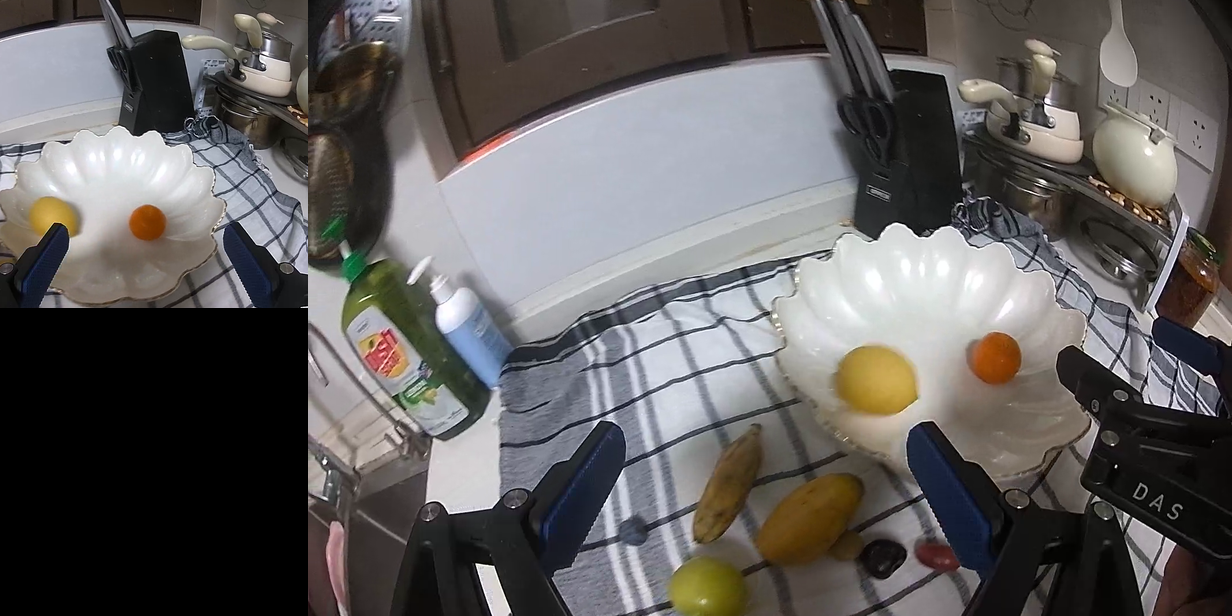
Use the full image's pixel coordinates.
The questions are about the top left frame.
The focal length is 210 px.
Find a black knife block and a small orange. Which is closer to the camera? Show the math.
Black knife block: pixel (152, 85), depth: about 38.1 cm
Small orange: pixel (147, 222), depth: about 24.7 cm
Compare the depths: 24.7 < 38.1
Answer: small orange
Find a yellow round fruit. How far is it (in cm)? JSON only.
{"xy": [52, 215], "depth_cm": 22.5}
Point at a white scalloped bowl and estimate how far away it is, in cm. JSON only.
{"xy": [116, 170], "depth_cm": 35.1}
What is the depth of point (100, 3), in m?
0.271
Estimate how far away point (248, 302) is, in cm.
19.5
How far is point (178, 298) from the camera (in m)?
0.205
